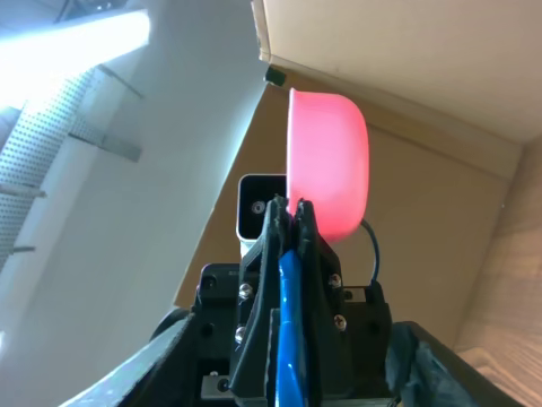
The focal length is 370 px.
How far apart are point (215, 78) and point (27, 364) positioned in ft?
6.960

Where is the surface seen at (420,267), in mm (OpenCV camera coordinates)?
(393, 167, 931)

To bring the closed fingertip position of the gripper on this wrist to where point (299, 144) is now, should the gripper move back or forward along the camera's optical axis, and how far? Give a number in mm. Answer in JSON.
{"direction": "forward", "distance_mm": 53}

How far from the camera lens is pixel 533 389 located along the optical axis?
55.2cm

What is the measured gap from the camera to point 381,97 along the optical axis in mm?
1007

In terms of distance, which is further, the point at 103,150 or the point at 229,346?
the point at 103,150

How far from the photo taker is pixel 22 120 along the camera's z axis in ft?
5.602

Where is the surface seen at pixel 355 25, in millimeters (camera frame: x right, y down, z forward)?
(189, -396, 799)

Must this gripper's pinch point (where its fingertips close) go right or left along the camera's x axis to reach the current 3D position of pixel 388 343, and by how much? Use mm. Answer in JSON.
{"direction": "right", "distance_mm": 49}

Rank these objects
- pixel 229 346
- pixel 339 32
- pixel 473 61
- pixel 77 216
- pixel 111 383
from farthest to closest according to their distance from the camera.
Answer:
pixel 77 216 → pixel 339 32 → pixel 473 61 → pixel 229 346 → pixel 111 383

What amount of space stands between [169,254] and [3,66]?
129.4 centimetres

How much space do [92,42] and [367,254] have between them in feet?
5.282

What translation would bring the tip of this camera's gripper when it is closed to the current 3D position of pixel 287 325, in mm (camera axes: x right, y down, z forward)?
(-2, -1, 8)

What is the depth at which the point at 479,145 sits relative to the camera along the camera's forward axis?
0.948 metres

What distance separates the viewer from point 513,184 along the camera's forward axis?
35.77 inches

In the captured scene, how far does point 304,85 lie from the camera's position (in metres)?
1.058

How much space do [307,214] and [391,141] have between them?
36.75 inches

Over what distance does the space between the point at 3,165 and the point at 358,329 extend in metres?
1.989

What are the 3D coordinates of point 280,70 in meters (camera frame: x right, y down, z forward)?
(0.031, -0.392, 1.080)

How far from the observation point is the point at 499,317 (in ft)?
2.405

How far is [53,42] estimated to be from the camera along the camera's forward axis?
154.9cm

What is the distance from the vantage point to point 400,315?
924 millimetres

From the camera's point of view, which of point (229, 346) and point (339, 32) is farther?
point (339, 32)

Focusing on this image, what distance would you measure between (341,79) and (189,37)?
5.933 ft

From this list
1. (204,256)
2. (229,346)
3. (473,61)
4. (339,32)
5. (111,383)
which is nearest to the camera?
(111,383)

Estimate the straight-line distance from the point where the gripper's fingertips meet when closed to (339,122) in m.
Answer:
0.091

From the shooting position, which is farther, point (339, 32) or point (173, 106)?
point (173, 106)
